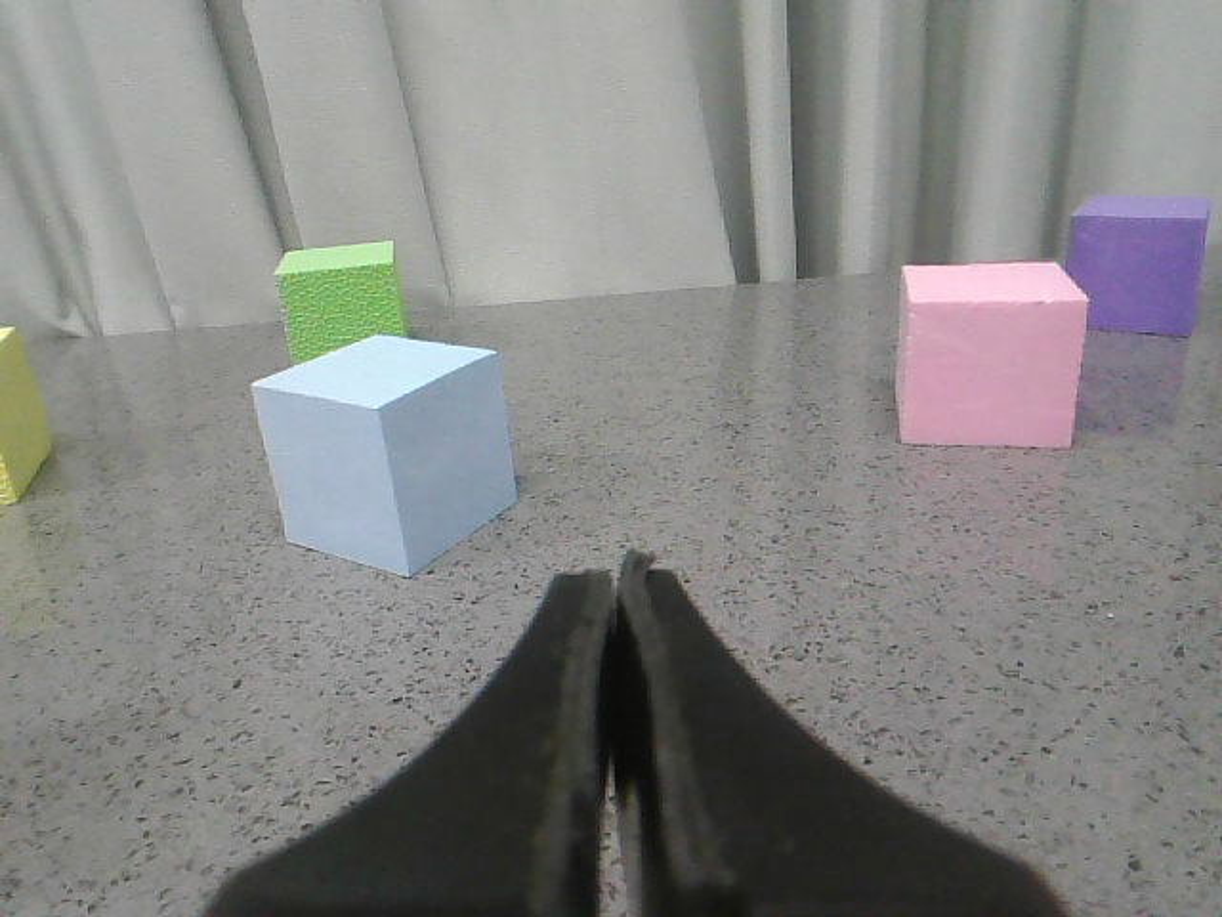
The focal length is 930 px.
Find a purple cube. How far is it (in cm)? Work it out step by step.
Location: (1135, 256)
Edge pixels: (1129, 331), (1140, 196)
Size in pixels = √((1140 - 1129)² + (331 - 196)²) = 135 px
Actual size ≈ 7.1 cm
Depth = focal length · actual size / size in pixels = 930 · 7.1 / 135 = 48.9 cm
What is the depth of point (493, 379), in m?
0.336
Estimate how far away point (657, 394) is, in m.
0.457
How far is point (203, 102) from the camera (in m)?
0.578
